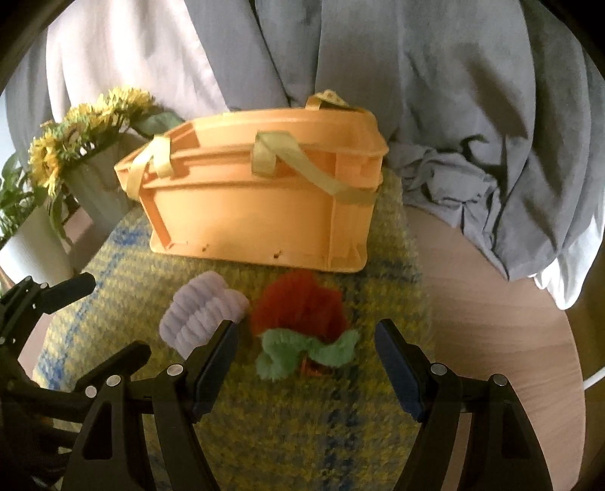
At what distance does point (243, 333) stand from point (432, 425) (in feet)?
0.622

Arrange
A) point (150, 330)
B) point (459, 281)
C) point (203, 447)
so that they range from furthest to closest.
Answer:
point (459, 281), point (150, 330), point (203, 447)

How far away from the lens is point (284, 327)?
148mm

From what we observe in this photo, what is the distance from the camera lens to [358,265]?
24.7cm

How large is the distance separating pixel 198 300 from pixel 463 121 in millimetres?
421

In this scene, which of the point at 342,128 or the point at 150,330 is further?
the point at 342,128

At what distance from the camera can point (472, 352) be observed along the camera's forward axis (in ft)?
0.608

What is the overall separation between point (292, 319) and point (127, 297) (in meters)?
0.235

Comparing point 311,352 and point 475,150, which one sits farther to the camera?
point 475,150

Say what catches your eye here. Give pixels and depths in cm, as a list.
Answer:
- mat (303, 434): 14.3 cm
- crate (257, 204): 21.6 cm
- flower (303, 321): 15.1 cm

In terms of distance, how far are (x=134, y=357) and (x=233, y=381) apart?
0.331ft

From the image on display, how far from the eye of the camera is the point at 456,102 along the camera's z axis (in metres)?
0.230

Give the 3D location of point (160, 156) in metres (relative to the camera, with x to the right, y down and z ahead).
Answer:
(-0.134, -0.095, 0.168)

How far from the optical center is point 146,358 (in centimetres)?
10.4

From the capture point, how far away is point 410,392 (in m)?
0.068

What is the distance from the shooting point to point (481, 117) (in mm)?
225

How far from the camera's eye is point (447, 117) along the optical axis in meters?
0.263

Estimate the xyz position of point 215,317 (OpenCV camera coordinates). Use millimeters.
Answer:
(-74, 47, 177)
